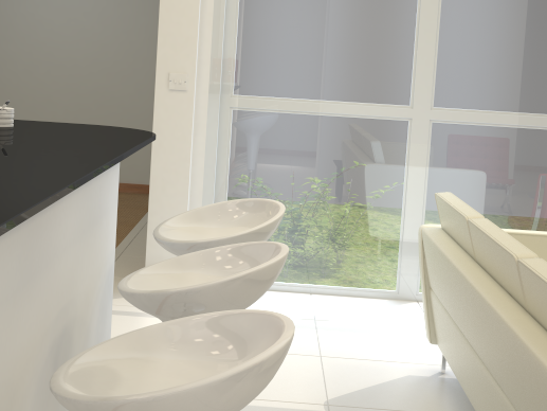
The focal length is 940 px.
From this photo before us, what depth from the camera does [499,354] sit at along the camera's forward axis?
124 inches

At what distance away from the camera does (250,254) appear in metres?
2.61

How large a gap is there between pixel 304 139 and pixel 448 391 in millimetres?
2135

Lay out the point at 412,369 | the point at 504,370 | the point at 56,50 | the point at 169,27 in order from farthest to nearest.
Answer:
the point at 56,50
the point at 169,27
the point at 412,369
the point at 504,370

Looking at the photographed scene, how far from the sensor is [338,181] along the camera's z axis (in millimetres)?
6175

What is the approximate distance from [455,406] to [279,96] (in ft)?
8.14

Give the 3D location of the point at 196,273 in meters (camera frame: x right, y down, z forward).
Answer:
(-0.22, 0.19, 2.62)

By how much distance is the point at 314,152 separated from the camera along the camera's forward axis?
20.2ft

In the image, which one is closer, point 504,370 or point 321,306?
point 504,370

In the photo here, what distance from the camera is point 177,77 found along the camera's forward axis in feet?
19.4

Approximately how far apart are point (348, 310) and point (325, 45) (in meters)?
1.70

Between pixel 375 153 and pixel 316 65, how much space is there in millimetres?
688

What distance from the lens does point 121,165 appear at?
10.2 m

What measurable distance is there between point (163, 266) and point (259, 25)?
367 centimetres

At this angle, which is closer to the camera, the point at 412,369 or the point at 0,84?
the point at 412,369

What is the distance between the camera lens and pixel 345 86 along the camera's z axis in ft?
20.0

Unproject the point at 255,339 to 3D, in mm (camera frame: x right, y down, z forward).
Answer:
(-36, 258, 1845)

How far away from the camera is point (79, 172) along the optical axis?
215 centimetres

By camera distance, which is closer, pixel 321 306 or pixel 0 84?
pixel 321 306

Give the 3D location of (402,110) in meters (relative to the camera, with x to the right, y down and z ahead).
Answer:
(0.84, -0.62, 6.09)

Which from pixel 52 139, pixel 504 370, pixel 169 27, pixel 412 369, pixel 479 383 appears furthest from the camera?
pixel 169 27

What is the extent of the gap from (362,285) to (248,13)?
1.94 meters

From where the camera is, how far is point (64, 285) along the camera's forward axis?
8.09ft
